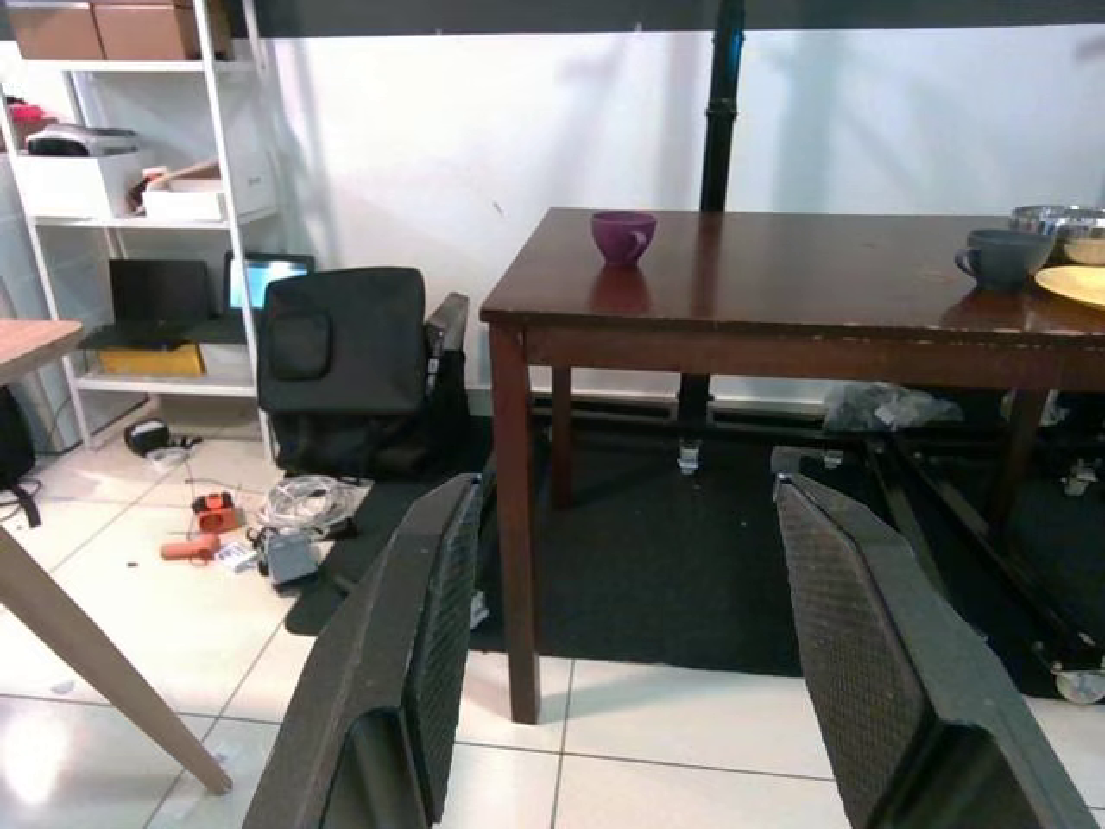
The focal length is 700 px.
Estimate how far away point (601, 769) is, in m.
0.941
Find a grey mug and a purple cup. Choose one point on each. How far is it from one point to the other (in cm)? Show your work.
Grey mug: at (997, 259), depth: about 78.7 cm
Purple cup: at (622, 235), depth: about 87.3 cm
Offset across the image: about 41.6 cm
Depth offset = 87.3 - 78.7 = 8.6 cm
Total distance = sqrt(offset across the image^2 + depth offset^2) = sqrt(41.6^2 + 8.6^2) = 42.5 cm
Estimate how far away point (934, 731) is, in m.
0.066
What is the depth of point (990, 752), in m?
0.064
